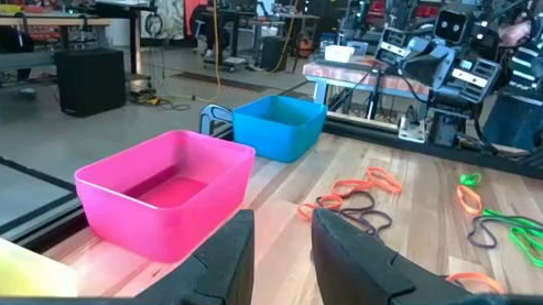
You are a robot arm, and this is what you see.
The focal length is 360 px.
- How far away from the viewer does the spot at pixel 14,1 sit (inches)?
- The depth is 118.0 inches.
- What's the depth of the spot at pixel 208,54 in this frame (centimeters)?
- It's about 516.7 centimeters away.
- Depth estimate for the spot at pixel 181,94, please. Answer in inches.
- About 169.8 inches.
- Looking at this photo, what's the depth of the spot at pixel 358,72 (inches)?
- 67.8 inches or so.
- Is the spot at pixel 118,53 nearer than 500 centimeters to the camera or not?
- Yes.
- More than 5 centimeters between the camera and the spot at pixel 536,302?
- No.
